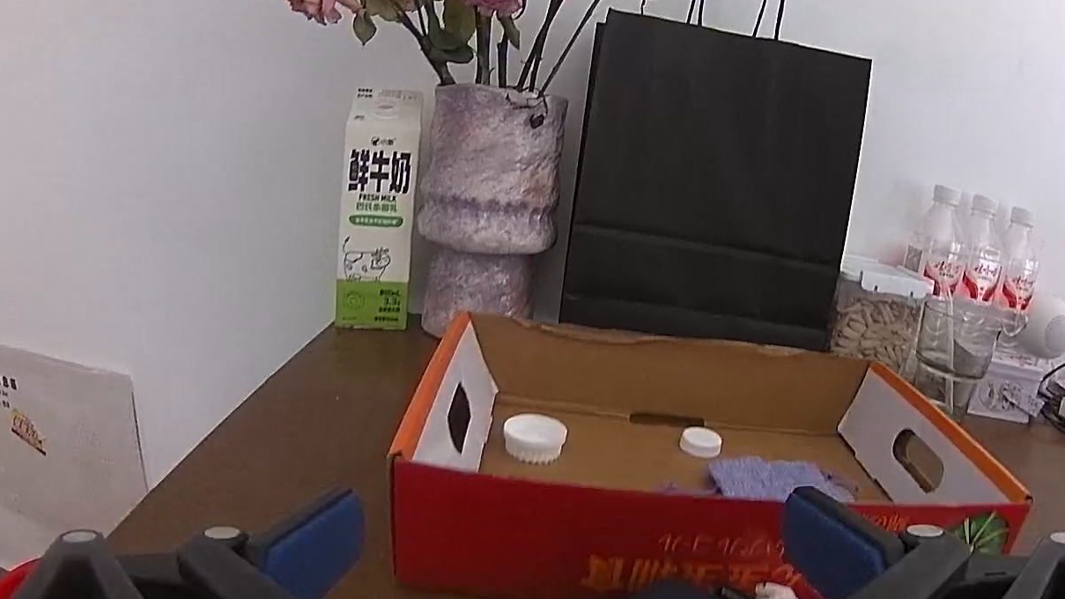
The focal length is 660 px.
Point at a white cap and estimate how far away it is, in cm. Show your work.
Position in the image: (533, 439)
Opposite edges: (504, 439), (565, 439)
Apparent size = 565 - 504 = 61 px
True size ≈ 3.9 cm
Distance = focal length × true size / apparent size = 660 × 3.9 / 61 = 42.2 cm
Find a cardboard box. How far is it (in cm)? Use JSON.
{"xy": [625, 510], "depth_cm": 26.1}
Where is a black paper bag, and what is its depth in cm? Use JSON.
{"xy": [719, 152], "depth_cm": 55.3}
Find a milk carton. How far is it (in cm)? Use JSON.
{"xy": [386, 121], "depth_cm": 55.9}
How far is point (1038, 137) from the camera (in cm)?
63.0
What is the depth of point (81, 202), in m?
0.67
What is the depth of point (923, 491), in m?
0.37
